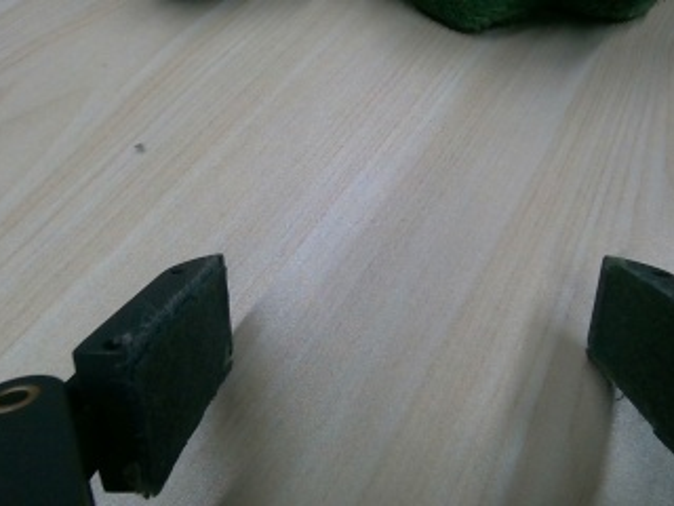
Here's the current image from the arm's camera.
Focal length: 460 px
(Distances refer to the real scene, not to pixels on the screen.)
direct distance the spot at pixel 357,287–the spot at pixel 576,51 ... 110 millimeters
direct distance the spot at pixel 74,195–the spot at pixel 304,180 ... 62 millimeters
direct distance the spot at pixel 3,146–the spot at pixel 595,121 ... 173 millimeters
